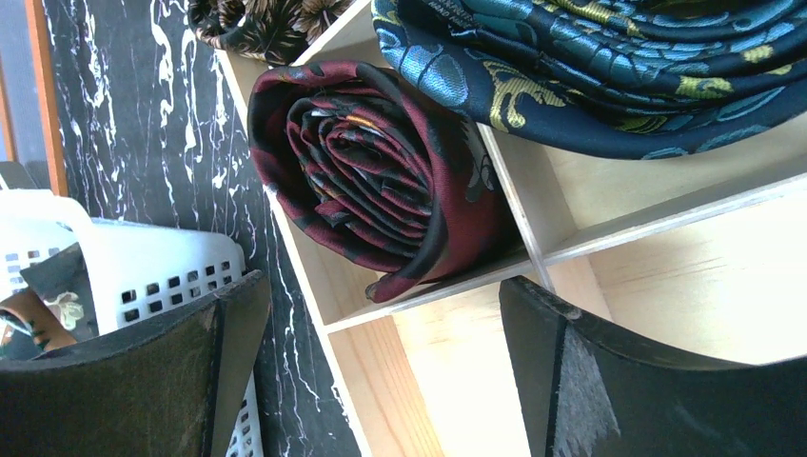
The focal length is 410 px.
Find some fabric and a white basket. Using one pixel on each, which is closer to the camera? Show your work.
Fabric: pixel (374, 161), depth ≈ 13.5 cm
White basket: pixel (155, 266), depth ≈ 23.5 cm
Depths: 13.5 < 23.5
Answer: fabric
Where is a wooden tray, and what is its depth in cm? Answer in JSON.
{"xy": [659, 247], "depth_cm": 14.6}
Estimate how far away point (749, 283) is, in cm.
13.3
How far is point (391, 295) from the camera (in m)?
0.144
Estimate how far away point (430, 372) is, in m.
0.217
